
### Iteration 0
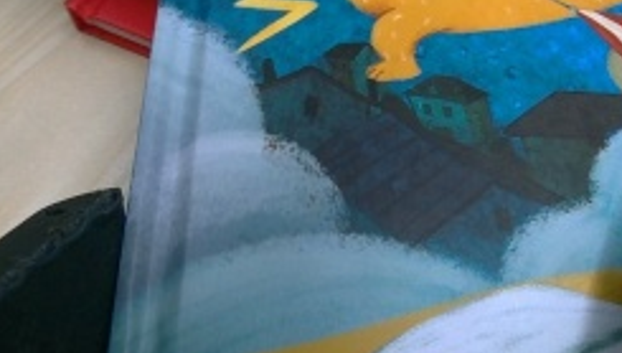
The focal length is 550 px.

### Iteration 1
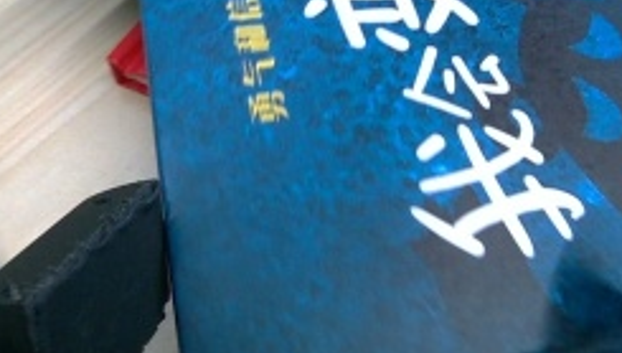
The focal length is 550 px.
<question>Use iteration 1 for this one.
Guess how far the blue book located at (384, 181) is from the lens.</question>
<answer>~9.9 cm</answer>
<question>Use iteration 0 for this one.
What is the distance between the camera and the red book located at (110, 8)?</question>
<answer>~15.9 cm</answer>

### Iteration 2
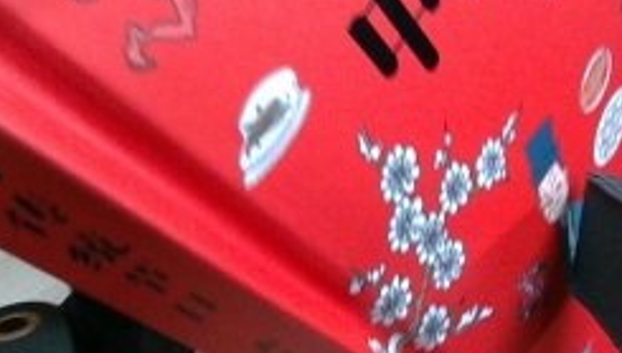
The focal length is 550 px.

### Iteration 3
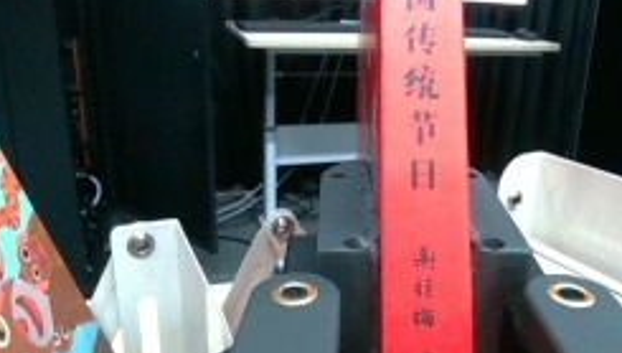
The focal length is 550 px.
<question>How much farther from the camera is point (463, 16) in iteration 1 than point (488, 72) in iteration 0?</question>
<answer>2.5 cm</answer>
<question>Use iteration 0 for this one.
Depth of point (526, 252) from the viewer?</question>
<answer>~9.2 cm</answer>
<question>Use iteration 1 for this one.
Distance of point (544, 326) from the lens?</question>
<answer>~8.7 cm</answer>
